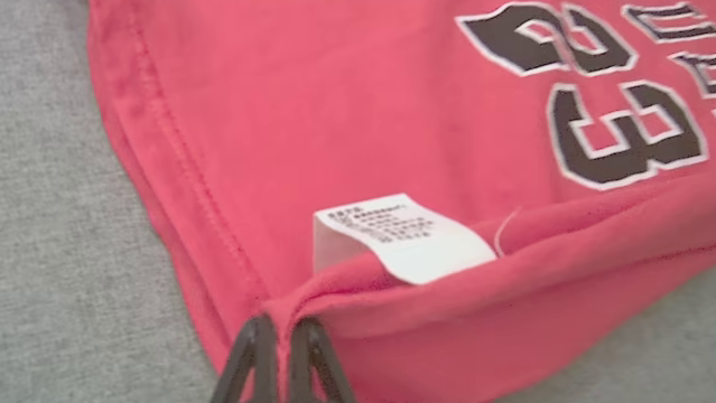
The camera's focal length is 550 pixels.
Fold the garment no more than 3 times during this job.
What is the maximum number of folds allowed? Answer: 3 folds
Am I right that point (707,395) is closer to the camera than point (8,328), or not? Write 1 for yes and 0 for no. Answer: 0
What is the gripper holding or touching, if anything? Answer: It is pinching the edge of the pinkish-red fabric.
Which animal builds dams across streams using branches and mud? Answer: The beaver
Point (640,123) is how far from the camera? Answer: 22.8 cm
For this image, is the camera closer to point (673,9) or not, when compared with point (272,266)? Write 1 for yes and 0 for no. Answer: 0
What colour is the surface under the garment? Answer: Grey
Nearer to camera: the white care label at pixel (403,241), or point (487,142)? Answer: the white care label at pixel (403,241)
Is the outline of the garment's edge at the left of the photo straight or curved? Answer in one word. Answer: Curved
